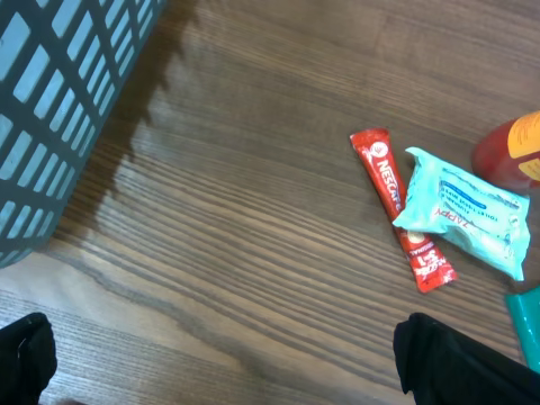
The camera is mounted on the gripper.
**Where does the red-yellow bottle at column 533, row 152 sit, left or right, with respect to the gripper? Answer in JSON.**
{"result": "right"}

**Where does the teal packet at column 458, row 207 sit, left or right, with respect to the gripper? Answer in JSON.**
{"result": "right"}

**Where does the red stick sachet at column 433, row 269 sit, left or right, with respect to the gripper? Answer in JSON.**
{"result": "right"}

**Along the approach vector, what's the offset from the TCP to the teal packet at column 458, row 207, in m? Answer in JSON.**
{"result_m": 0.200}

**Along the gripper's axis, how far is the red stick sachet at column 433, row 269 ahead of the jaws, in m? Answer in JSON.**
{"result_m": 0.189}

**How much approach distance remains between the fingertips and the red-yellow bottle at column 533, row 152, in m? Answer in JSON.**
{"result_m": 0.202}

